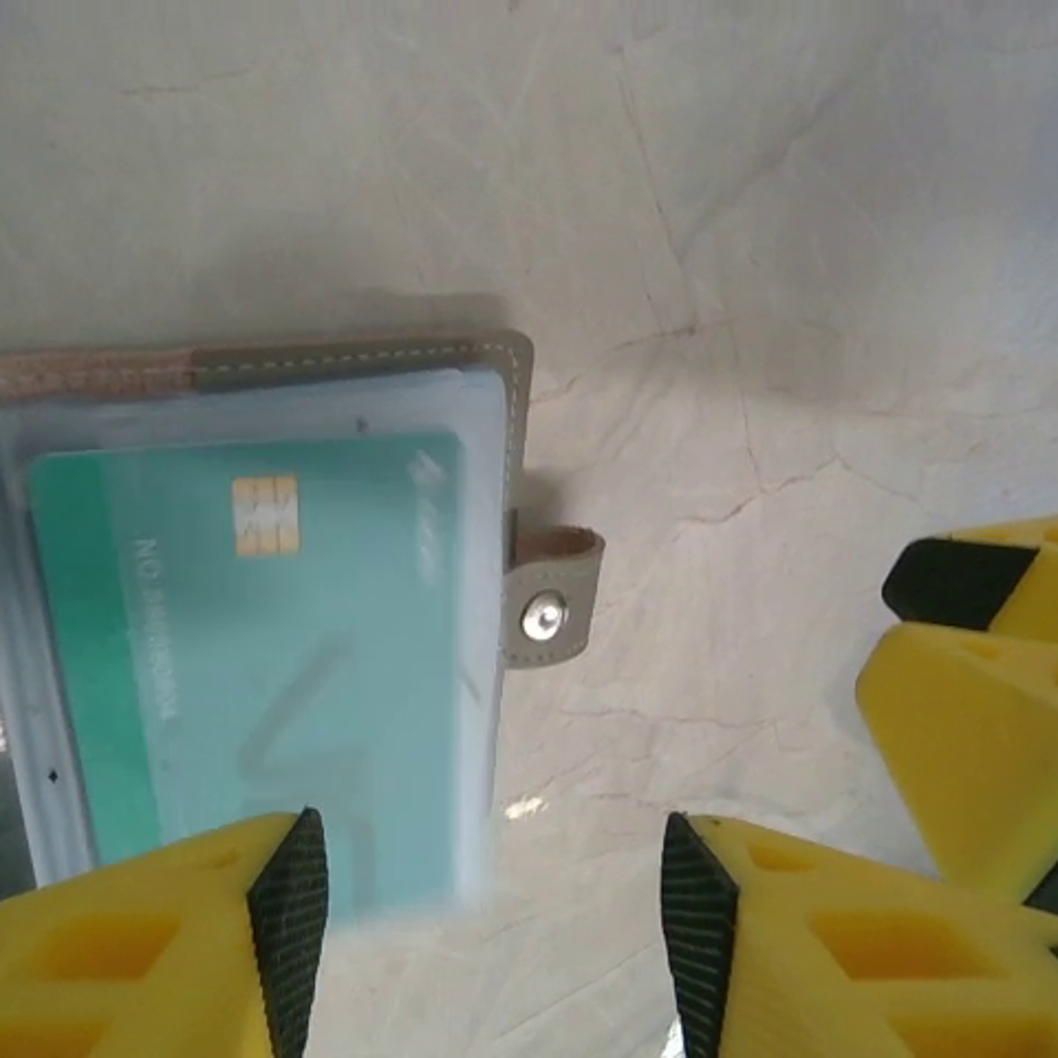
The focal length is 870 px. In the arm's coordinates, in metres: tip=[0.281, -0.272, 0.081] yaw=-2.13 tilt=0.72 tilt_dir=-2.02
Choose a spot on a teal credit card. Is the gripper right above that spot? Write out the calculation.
Teal credit card: pixel (252, 596)
Where the gripper would land: (259, 668)
Error right in the image ≈ 0.001 m
Error up in the image ≈ 0.012 m
Image right, in the arm's axes = (cos(yaw), sin(yaw)) = (cos(-2.13), sin(-2.13)) = (-0.531, -0.848)
Image up, in the arm's axes = (-sin(yaw), cos(yaw)) = (0.848, -0.531)
Move = error right · image right + error up · image up = 0.001 · (-0.531, -0.848) + 0.012 · (0.848, -0.531) = (0.010, -0.007) m
Goal = tip + move = (0.281, -0.272) + (0.010, -0.007) = (0.291, -0.279) m
Distance to move = √(0.010² + (-0.007)²) = 0.012 m
Lined up (within 0.02 m)? 0.012 < 0.02, so yes
